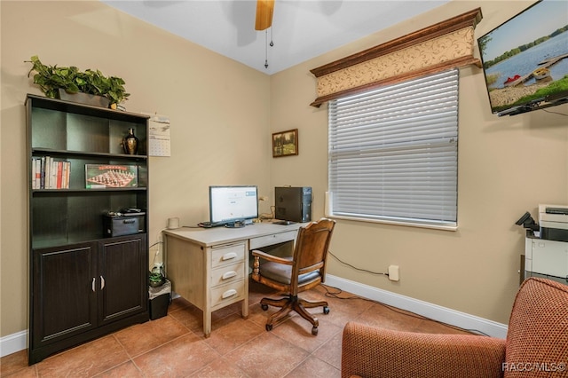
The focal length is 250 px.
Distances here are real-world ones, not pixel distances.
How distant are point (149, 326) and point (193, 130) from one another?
192cm

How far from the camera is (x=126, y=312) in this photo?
6.73 feet

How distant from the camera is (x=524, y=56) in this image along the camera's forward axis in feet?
4.87

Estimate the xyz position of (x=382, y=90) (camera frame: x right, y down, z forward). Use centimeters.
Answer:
(100, -99, 253)

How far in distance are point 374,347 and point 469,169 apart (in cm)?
177

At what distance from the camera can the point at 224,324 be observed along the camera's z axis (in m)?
2.14

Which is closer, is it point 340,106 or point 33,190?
point 33,190

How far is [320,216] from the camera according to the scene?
3029 millimetres

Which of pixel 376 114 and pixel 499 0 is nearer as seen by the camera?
pixel 499 0

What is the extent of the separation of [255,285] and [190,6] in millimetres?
2908

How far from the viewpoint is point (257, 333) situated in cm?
201

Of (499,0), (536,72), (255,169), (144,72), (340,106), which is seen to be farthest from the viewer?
(255,169)

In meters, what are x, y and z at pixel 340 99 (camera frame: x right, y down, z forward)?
(0.64, -1.01, 2.84)

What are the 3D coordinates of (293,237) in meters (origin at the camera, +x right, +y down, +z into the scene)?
(0.10, 0.51, 2.65)

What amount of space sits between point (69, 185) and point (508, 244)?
3.42 meters

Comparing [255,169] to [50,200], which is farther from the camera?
[255,169]

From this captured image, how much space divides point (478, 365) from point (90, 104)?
8.82 ft

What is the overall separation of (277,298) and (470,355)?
1.96 metres

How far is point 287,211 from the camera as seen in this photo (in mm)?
2893

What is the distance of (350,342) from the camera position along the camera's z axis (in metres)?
0.99

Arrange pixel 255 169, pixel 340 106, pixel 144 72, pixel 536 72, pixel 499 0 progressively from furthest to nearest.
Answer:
pixel 255 169, pixel 340 106, pixel 144 72, pixel 499 0, pixel 536 72

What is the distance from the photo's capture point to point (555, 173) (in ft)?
5.65

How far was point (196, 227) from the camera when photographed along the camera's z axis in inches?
103
